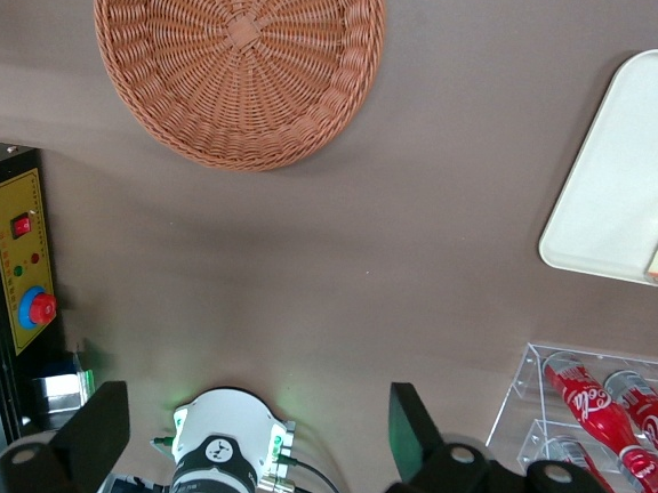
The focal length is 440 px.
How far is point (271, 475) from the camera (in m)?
0.76
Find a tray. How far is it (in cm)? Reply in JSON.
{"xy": [606, 194], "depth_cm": 54.0}
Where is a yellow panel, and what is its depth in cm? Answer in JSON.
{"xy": [24, 269], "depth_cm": 56.3}
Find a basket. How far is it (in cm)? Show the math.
Pixel: (239, 59)
Edges: (106, 69), (377, 69)
Span in pixels = 377 - 106 = 271 px
Real span ≈ 28.4 cm
Distance from the camera = focal length × real span / span in pixels = 440 × 28.4 / 271 = 46.1 cm
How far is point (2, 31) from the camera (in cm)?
51.3
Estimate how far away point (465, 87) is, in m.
0.50
